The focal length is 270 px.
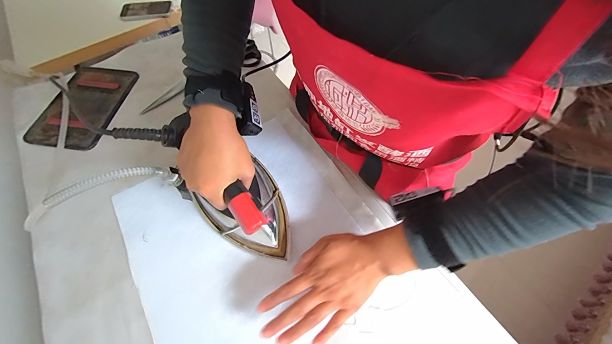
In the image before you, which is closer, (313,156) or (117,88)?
(313,156)

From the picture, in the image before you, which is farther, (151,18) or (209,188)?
(151,18)

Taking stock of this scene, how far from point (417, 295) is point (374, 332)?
0.08 meters

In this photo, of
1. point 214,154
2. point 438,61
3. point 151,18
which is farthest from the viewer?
point 151,18

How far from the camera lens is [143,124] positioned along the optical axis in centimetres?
54.9

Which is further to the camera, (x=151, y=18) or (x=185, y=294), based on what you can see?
(x=151, y=18)

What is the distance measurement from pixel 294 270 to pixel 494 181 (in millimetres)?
256

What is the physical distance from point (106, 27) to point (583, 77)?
1.56 m

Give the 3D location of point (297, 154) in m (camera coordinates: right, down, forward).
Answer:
(-0.015, -0.032, 0.494)

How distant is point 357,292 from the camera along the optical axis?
328 mm

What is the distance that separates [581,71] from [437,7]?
8.6 centimetres

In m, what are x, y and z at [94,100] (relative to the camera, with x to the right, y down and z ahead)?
(-0.450, -0.153, 0.572)

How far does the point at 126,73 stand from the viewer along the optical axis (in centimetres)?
61.1

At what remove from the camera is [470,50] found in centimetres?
15.2

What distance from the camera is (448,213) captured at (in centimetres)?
29.6

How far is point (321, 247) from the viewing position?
13.73 inches

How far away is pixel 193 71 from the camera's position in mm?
304

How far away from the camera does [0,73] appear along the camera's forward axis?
813 mm

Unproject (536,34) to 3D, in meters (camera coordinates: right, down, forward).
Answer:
(0.114, -0.068, 0.133)

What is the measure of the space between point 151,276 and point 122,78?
1.496ft

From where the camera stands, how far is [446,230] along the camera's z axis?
0.936 ft

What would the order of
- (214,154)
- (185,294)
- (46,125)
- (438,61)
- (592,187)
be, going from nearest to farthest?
(438,61), (592,187), (214,154), (185,294), (46,125)

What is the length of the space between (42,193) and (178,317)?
0.34 meters
